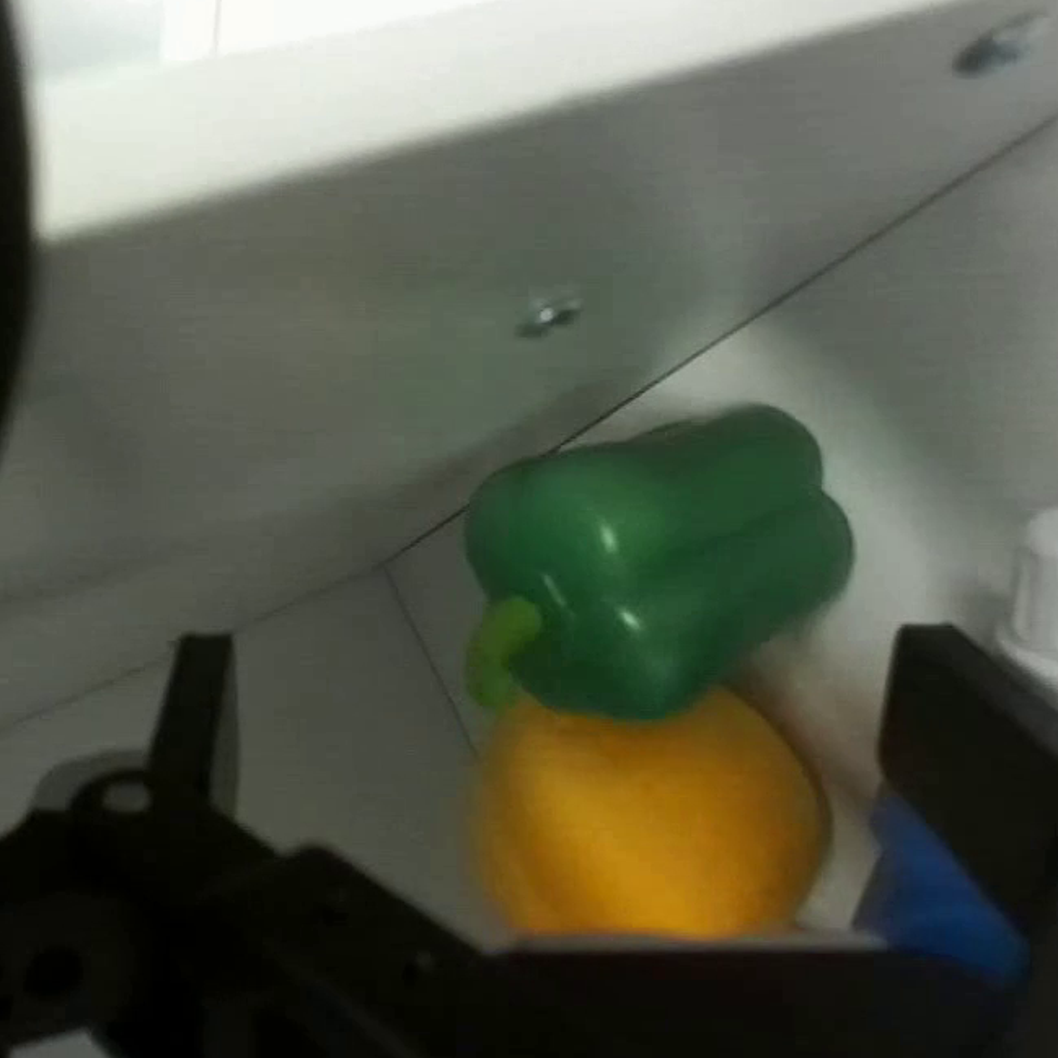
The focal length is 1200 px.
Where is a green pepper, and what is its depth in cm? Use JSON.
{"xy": [659, 543], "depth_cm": 17.7}
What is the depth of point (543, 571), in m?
0.18
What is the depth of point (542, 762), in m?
0.21
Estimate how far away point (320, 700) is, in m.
0.34
